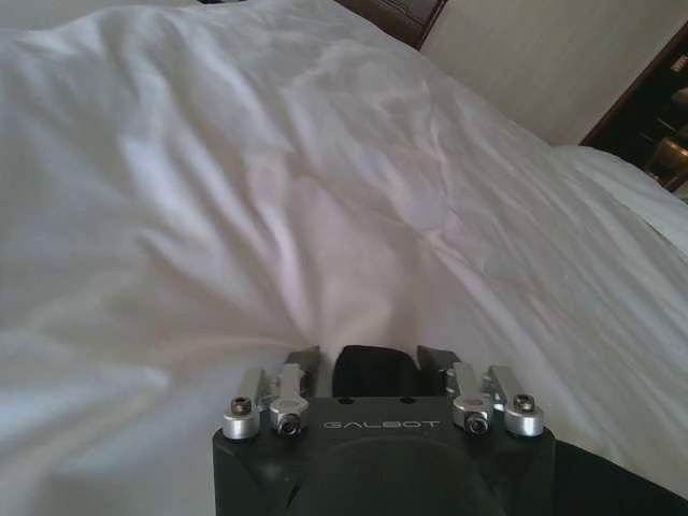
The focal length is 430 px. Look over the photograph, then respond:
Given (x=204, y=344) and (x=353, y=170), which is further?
(x=353, y=170)

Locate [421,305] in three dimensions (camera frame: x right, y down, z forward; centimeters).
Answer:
(4.9, 2.7, 27.5)

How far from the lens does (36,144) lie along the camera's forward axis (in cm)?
21.0

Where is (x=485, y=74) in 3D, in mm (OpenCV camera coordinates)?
(1040, -1417, 3159)

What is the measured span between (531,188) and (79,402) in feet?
2.33

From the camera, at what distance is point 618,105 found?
3.12 m

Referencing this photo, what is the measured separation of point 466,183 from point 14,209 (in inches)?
17.17

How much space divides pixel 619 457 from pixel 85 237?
0.34m

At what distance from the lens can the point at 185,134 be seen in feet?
0.97

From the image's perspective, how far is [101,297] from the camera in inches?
6.88

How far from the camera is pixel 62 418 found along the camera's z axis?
0.431ft

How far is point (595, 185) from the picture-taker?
1041 millimetres

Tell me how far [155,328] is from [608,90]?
3.85 m

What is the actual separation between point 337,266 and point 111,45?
0.25m

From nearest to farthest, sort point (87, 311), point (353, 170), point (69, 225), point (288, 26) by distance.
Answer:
point (87, 311) < point (69, 225) < point (353, 170) < point (288, 26)

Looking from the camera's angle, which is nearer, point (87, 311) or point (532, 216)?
point (87, 311)

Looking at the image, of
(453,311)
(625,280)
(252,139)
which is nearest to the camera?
(453,311)

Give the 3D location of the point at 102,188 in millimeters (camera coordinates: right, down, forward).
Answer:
(-130, -40, 225)

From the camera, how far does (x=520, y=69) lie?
312.3 cm

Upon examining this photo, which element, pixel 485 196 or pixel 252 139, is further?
pixel 485 196

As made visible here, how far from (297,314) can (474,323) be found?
0.14 m

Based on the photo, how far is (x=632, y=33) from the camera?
294.5cm

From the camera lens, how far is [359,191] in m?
0.37
